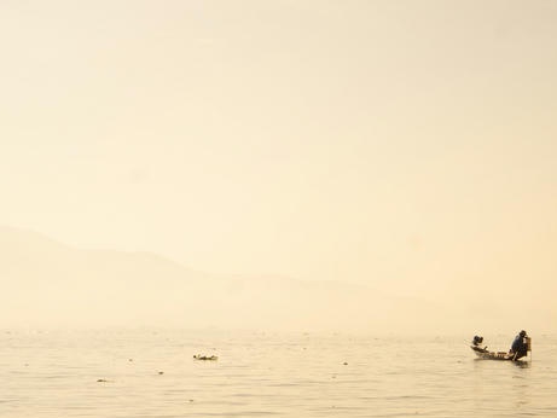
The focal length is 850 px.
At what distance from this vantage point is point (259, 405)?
4326 cm

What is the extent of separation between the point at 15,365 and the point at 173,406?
42.7 meters

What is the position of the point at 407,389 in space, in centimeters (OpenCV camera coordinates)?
(843, 1183, 5475)

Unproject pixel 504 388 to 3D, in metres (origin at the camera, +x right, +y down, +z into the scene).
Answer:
(14.58, 11.63, 53.57)

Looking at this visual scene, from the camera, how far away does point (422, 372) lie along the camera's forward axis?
2961 inches

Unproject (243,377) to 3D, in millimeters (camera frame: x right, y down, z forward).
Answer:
(-2691, 13175, 66589)

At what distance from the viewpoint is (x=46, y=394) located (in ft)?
162

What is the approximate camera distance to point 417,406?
140 ft

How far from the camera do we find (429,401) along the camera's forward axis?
1780 inches

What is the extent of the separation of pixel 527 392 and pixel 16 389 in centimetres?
3094

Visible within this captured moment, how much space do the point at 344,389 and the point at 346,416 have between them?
17.0 meters

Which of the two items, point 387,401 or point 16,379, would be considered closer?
point 387,401

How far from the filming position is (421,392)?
52.4 m

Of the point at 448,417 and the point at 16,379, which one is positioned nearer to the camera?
the point at 448,417

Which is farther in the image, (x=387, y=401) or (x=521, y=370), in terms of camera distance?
(x=521, y=370)

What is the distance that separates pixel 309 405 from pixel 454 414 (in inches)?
335

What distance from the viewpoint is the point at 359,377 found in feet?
226

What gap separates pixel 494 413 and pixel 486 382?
21357 millimetres

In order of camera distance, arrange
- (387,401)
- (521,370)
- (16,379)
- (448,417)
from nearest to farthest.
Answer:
(448,417) → (387,401) → (16,379) → (521,370)

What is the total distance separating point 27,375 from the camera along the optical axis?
219ft

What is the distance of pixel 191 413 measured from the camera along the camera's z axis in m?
39.2

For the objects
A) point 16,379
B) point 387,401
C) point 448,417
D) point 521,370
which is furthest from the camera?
point 521,370

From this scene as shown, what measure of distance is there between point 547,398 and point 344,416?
14847mm
